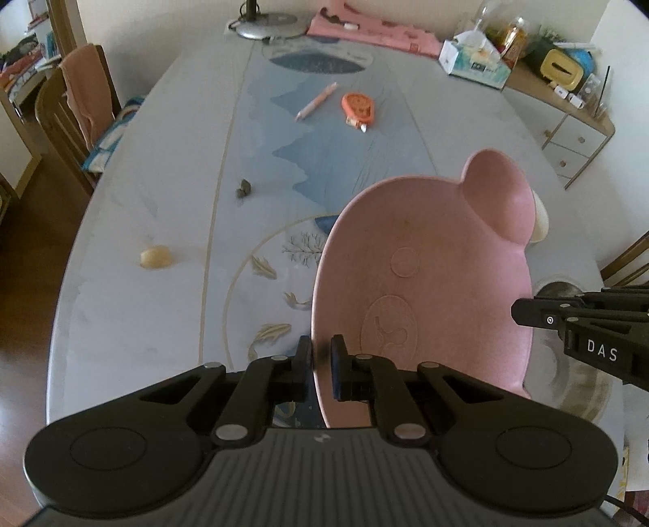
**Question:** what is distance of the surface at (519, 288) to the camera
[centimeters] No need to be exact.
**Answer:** 18 centimeters

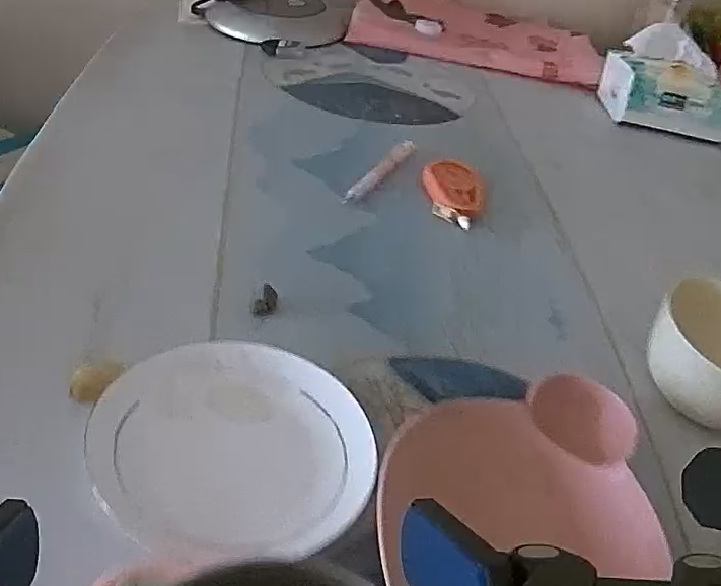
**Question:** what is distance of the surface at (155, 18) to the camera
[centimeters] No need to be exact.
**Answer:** 93 centimeters

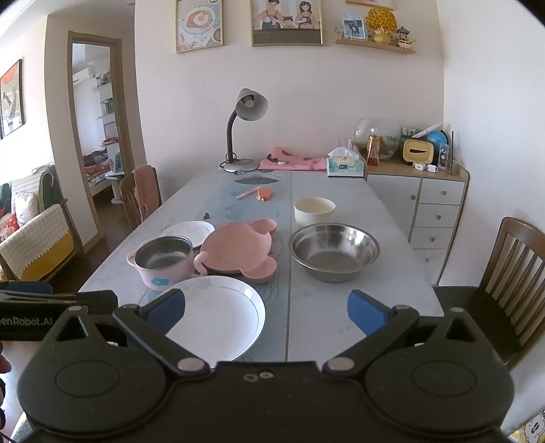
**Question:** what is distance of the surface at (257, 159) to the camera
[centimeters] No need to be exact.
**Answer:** 127 centimeters

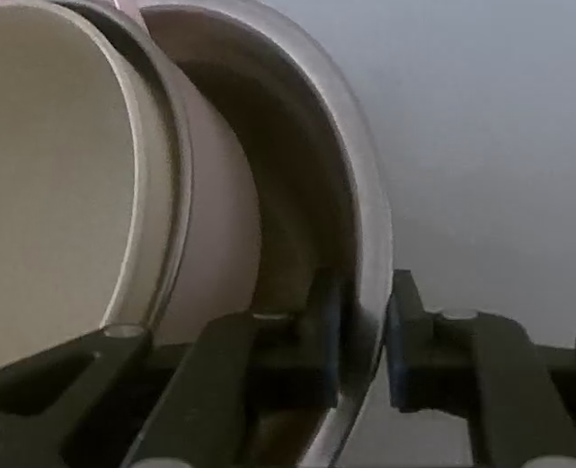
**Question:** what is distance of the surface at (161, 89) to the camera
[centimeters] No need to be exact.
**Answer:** 13 centimeters

